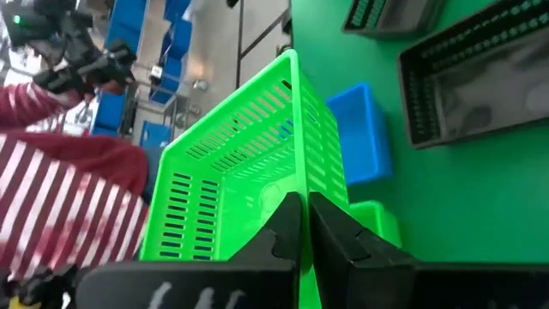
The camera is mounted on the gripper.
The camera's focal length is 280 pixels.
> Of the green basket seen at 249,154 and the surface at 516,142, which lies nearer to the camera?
Going with the green basket seen at 249,154.
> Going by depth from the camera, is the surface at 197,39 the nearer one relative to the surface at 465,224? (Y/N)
N
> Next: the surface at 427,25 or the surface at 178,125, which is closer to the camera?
The surface at 427,25, it seems.
